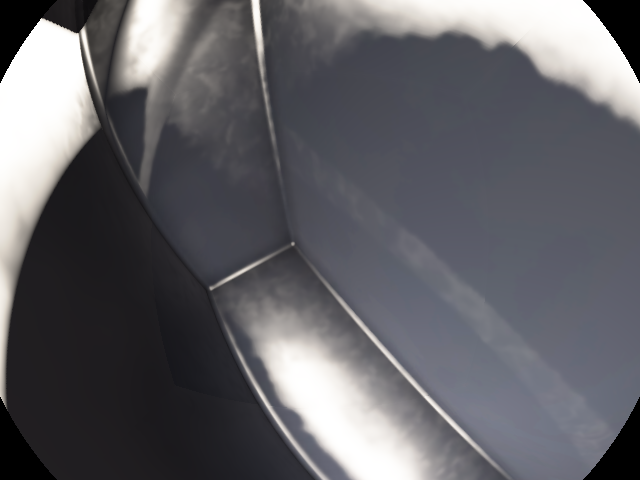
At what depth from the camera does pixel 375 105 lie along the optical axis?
0.396 feet

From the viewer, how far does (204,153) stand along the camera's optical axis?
23.6 centimetres

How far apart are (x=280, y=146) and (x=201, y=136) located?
11.2 cm

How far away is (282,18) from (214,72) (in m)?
0.101

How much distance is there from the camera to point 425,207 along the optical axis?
0.130 metres

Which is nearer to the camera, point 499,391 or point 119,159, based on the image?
point 499,391

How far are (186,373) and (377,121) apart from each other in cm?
24.6

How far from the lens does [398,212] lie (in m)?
0.155

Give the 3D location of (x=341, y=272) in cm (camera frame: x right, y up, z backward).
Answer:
(3.1, -4.7, -30.9)

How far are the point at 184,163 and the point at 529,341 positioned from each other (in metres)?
0.383

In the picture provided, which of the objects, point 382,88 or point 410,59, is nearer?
point 410,59

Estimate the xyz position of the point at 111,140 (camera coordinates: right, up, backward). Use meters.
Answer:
(-0.237, 0.113, -0.142)

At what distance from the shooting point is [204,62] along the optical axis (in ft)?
0.524

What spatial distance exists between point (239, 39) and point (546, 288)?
35.4cm

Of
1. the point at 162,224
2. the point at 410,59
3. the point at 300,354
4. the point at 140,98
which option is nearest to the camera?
the point at 410,59

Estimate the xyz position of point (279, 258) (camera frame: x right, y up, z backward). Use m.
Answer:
(-0.082, -0.037, -0.428)

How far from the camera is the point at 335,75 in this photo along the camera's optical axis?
132 mm

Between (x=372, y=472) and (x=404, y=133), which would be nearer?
(x=404, y=133)

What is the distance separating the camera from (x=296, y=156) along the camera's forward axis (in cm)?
25.6

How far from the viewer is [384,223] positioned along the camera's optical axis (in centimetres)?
17.6

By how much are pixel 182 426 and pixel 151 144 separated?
0.914 ft

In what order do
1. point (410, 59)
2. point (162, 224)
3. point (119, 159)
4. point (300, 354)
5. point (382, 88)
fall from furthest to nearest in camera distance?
point (300, 354) → point (162, 224) → point (119, 159) → point (382, 88) → point (410, 59)

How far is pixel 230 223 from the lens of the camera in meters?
0.330
